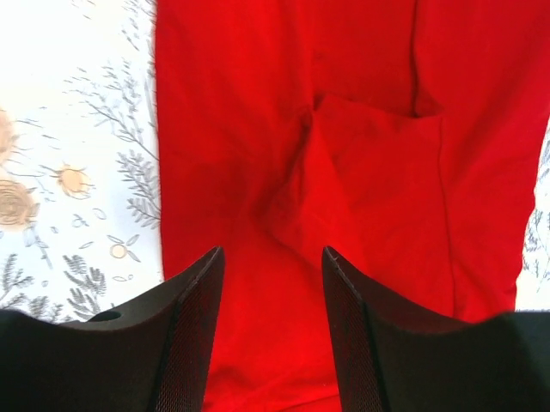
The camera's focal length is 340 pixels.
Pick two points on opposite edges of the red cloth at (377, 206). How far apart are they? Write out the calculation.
Real span ≈ 24.5 cm
Endpoints: (162, 206), (533, 206)
Span in the image = 533 − 162 = 371 px
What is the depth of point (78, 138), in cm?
18.4
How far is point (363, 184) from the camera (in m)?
0.203
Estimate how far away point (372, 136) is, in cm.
19.0
